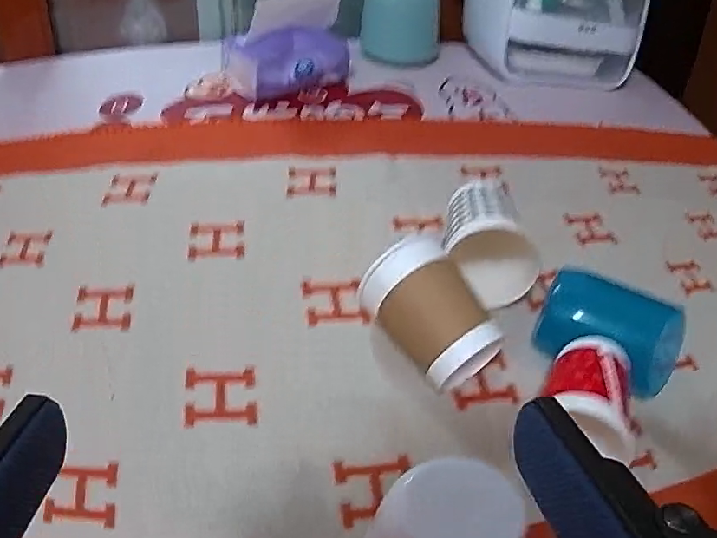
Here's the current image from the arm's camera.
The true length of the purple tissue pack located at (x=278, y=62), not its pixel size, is 15.9 cm.
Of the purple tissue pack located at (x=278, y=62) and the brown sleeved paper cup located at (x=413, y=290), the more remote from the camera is the purple tissue pack.
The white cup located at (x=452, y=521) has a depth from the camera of 18.5 cm.
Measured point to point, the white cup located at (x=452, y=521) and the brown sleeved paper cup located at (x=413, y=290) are 15.9 cm apart.
